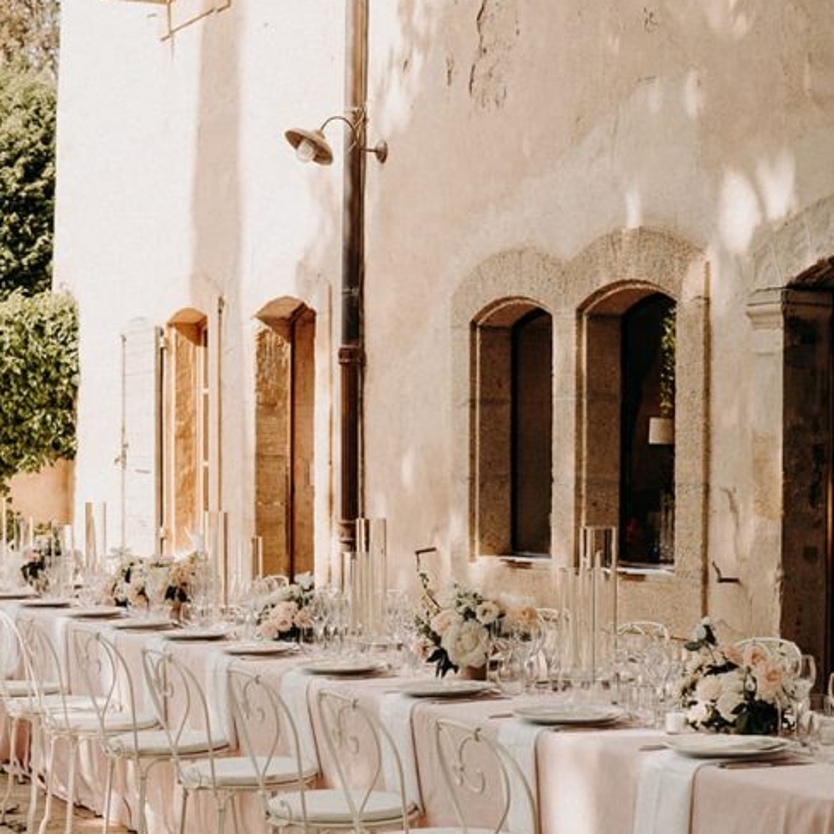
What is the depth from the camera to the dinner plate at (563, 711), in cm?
497.3
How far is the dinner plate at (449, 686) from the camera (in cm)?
563.3
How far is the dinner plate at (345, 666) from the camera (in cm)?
616.4
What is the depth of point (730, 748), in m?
4.387
